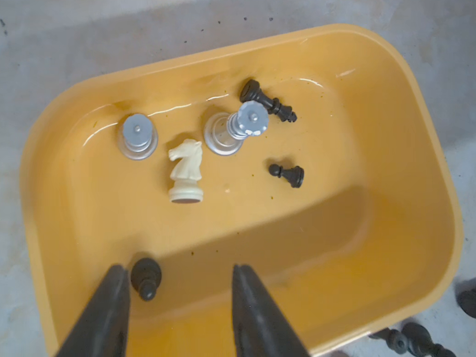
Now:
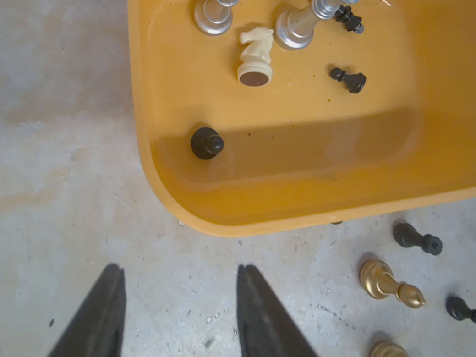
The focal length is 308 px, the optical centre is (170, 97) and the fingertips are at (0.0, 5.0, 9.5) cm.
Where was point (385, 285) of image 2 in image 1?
out of view
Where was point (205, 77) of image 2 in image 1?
[138, 202]
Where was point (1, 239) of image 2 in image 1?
out of view
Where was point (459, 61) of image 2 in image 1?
[394, 144]
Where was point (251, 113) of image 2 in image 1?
[191, 231]
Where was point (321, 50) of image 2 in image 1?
[257, 146]
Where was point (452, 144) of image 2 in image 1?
[401, 231]
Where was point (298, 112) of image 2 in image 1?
[240, 219]
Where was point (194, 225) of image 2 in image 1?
out of view
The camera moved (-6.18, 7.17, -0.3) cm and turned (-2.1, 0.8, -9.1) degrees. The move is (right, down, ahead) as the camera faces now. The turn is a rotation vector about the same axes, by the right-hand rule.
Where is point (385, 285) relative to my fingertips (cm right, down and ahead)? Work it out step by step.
In image 1: out of view, so can't triangulate
Depth by eye ~ 21.6 cm
Right of the camera ~ 15.1 cm
Down from the camera ~ 12.3 cm
Offset = (right, down, depth) - fingertips = (15.1, 12.3, 21.6) - (0.0, 5.0, 9.5) = (15.1, 7.3, 12.1) cm
Between the fingers? no
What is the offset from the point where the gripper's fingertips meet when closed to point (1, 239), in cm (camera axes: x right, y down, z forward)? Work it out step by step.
In image 1: out of view, so can't triangulate
Depth by eye ~ 19.3 cm
Right of the camera ~ -10.6 cm
Down from the camera ~ 8.3 cm
Offset = (right, down, depth) - fingertips = (-10.6, 8.3, 19.3) - (0.0, 5.0, 9.5) = (-10.6, 3.3, 9.8) cm
Between the fingers? no
